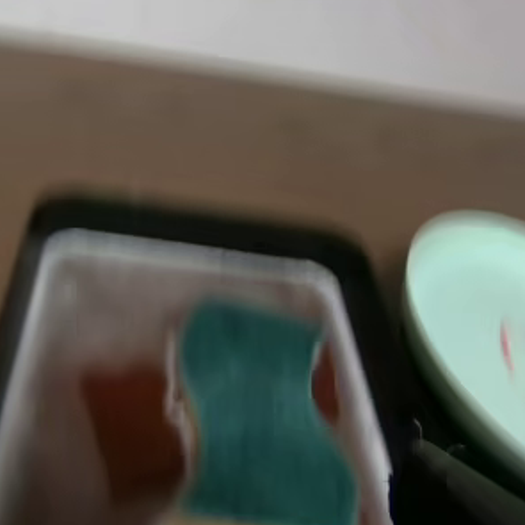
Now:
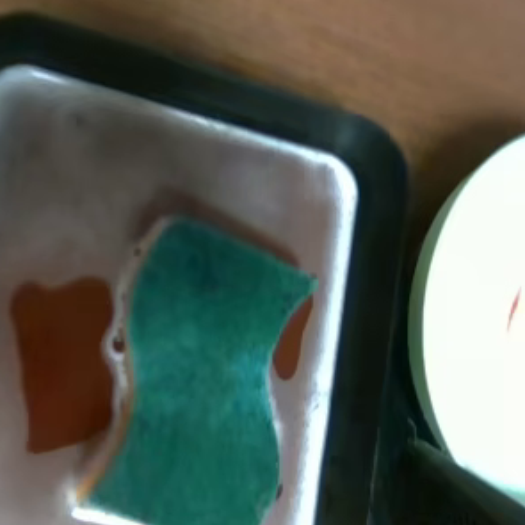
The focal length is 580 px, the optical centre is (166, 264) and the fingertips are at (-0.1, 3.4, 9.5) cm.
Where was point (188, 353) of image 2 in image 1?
[238, 382]
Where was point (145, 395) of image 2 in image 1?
[209, 422]
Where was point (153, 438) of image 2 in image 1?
[227, 454]
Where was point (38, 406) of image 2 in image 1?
[114, 462]
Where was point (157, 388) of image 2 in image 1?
[219, 414]
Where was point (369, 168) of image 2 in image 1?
[334, 256]
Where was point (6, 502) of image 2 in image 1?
out of view
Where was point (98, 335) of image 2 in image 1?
[159, 402]
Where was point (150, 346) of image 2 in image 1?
[204, 381]
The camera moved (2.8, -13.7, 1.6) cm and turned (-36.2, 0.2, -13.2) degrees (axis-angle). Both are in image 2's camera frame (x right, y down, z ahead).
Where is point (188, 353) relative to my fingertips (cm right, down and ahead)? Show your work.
In image 1: (238, 382)
Lens distortion: small
With the camera's turn undone = (238, 382) rotated by (36.2, -0.2, 13.2) degrees = (255, 16)
Shift in y = 16 - 353 = -337 px
Pixels from centre = 16 - 264 = -248 px
Depth = (focal length · move down - pixels from centre · move ahead) / shift = (580 · (-13.7) - (-248) · 1.6) / (-337) = (-7946 - (-396.8)) / (-337) = -7549.2 / (-337) = 22.4 cm
Right of the camera = (x - centre x) · depth / focal length = (188 - 166) · 22.4 / 580 = 0.8 cm
Down from the camera = (y - centre y) · depth / focal length = (353 - 264) · 22.4 / 580 = 3.4 cm
Offset = (right, down, depth) - fingertips = (0.8, 3.4, 22.4) - (-0.1, 3.4, 9.5) = (0.9, 0.0, 12.9) cm
Between the fingers? no
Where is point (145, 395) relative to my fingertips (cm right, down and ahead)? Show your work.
In image 1: (209, 422)
Lens distortion: small
With the camera's turn undone = (209, 422) rotated by (36.2, -0.2, 13.2) degrees = (214, 51)
Shift in y = 51 - 395 = -344 px
Pixels from centre = 51 - 264 = -213 px
Depth = (focal length · move down - pixels from centre · move ahead) / shift = (580 · (-13.7) - (-213) · 1.6) / (-344) = (-7946 - (-340.8)) / (-344) = -7605.2 / (-344) = 22.1 cm
Right of the camera = (x - centre x) · depth / focal length = (145 - 166) · 22.1 / 580 = -0.8 cm
Down from the camera = (y - centre y) · depth / focal length = (395 - 264) · 22.1 / 580 = 5.0 cm
Offset = (right, down, depth) - fingertips = (-0.8, 5.0, 22.1) - (-0.1, 3.4, 9.5) = (-0.7, 1.6, 12.6) cm
Between the fingers? no
